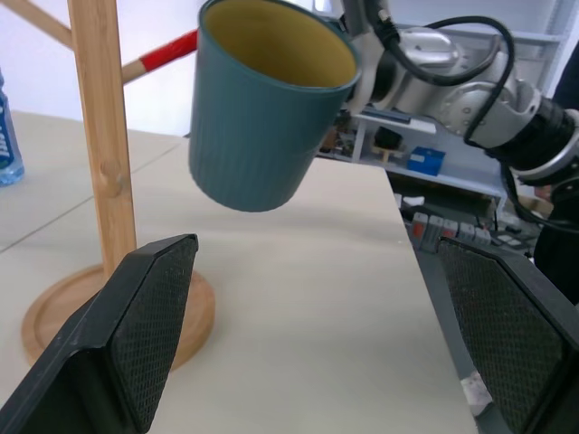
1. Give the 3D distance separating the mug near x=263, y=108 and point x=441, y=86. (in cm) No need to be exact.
17
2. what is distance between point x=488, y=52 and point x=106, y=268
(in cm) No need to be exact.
32
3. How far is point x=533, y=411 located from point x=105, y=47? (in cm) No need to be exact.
22
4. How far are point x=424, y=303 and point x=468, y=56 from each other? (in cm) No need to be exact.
22
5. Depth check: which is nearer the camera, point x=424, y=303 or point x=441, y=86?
point x=441, y=86
